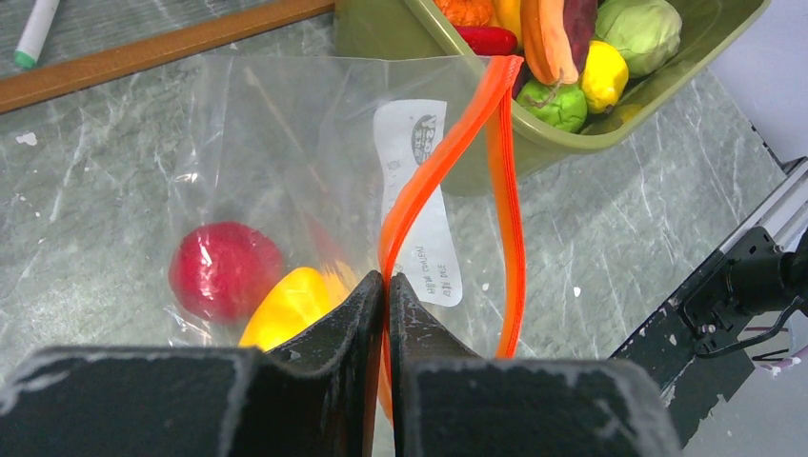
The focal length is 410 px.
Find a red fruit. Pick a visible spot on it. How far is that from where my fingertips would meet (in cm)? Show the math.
Where the fingertips would meet: pixel (386, 279), depth ≈ 14.9 cm
Red fruit: pixel (226, 271), depth ≈ 27.6 cm
Ahead = object depth - fingertip depth = 27.6 - 14.9 = 12.7 cm
Right of the fingertips ≈ -11.3 cm
Down from the fingertips ≈ 1.0 cm
Distance = √(ahead² + right² + down²) = √(12.7² + (-11.3)² + 1.0²) = 17.0 cm
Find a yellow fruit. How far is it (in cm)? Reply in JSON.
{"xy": [604, 78], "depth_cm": 38.3}
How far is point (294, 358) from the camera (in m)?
0.07
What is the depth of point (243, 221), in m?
0.34
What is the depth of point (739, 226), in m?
0.53
